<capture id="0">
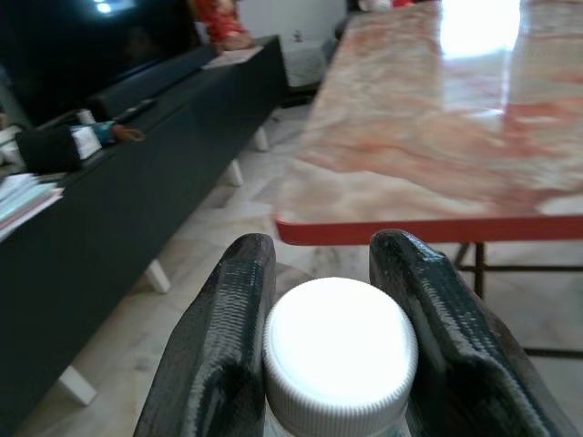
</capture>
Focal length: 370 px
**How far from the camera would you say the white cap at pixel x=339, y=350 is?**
6 cm

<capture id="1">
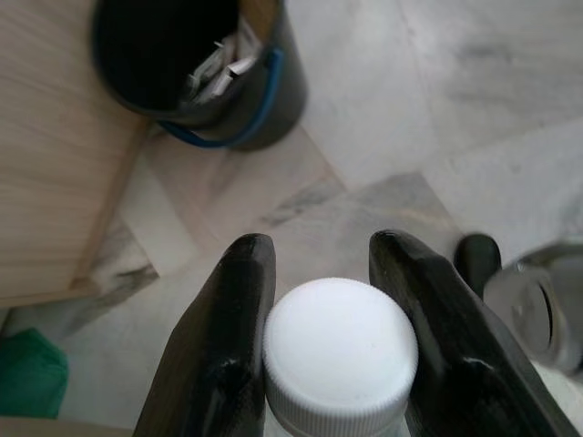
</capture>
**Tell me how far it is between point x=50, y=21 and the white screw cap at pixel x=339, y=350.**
64 cm

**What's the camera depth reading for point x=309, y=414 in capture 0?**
6 cm

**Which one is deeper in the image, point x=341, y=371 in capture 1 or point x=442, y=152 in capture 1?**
point x=442, y=152 in capture 1

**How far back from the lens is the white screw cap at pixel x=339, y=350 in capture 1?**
6 cm

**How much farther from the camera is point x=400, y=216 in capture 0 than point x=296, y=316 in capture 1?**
16 cm

